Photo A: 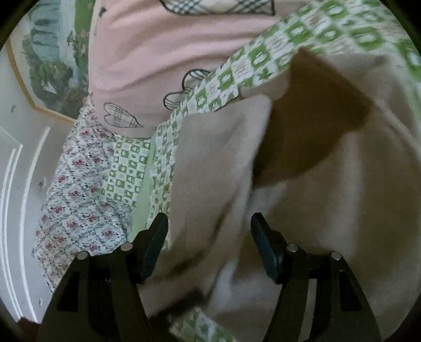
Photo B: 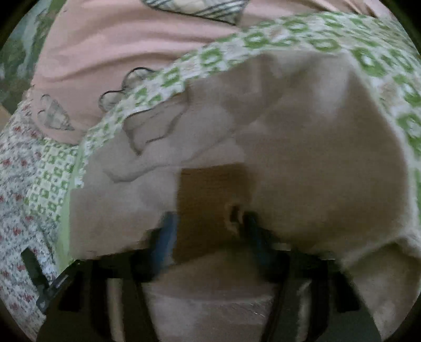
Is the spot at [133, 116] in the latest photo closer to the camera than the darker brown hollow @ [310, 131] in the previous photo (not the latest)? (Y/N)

N

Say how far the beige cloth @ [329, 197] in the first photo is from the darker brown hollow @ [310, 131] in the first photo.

5.7 centimetres

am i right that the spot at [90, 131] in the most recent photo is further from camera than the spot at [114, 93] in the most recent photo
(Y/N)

Y

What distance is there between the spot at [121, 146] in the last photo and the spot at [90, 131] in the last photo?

32.1 centimetres

